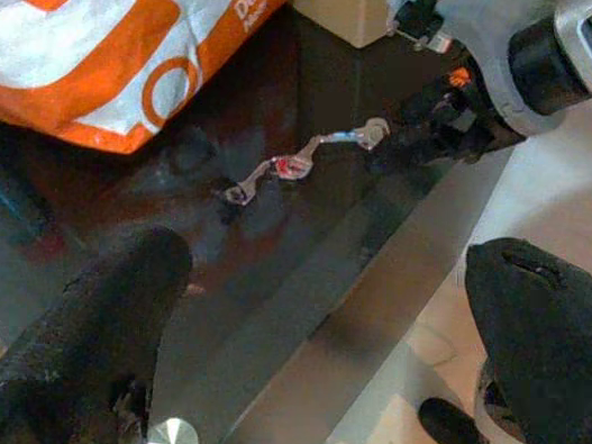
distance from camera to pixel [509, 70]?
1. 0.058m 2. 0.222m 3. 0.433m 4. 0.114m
2
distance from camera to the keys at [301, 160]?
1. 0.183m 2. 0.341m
2
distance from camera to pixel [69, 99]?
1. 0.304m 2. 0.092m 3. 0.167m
1
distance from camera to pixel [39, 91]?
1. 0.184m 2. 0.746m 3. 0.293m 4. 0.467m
3
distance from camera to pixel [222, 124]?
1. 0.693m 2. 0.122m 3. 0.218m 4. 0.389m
4
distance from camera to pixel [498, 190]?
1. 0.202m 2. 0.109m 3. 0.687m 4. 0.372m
3
